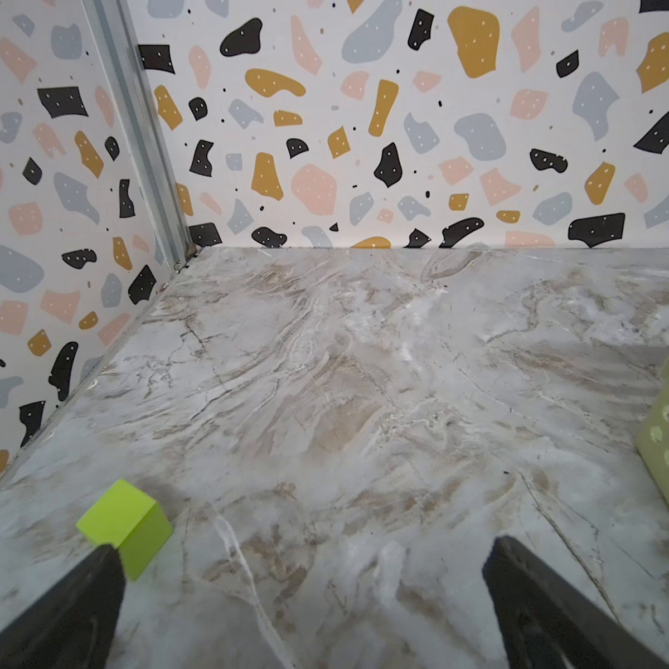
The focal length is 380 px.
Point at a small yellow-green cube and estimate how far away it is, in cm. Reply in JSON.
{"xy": [123, 521], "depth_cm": 18.9}
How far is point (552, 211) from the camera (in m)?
0.435
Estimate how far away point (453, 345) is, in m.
0.311
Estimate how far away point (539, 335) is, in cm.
31.0
